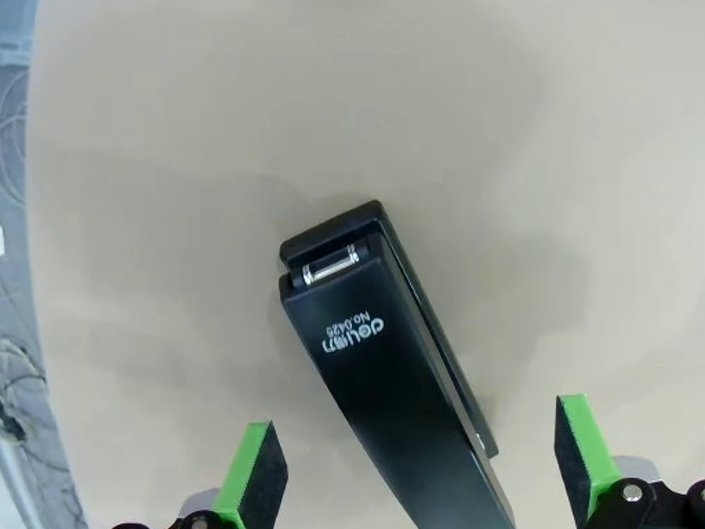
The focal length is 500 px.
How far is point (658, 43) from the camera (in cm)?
12.5
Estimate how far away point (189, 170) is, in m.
0.137
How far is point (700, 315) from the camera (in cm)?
17.8
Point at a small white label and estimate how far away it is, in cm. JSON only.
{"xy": [344, 333], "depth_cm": 12.1}
